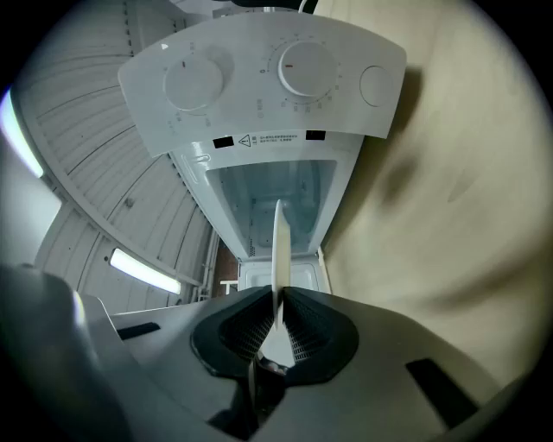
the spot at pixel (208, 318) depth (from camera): 5.0 centimeters
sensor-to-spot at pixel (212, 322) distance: 4.9 centimeters
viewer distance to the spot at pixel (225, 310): 5.9 centimeters
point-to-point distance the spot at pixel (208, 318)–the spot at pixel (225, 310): 1.1 centimeters
